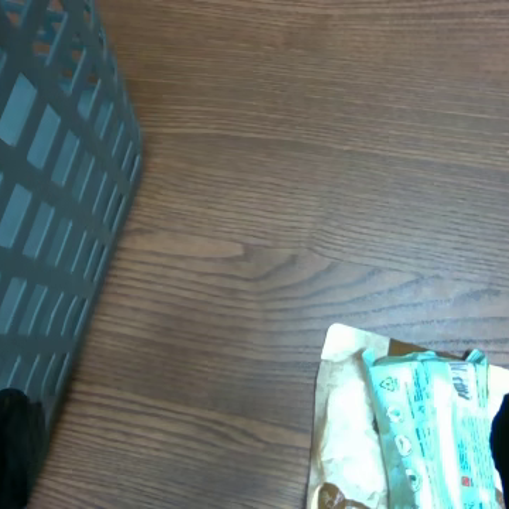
**Suppose the picture is rotated 360 degrees. Which side of the gripper would the green packet @ x=430, y=389 then be on, left or right?**
right

**Would you need to add to the barcode @ x=461, y=379's x-coordinate to reach the centre's x?**
no

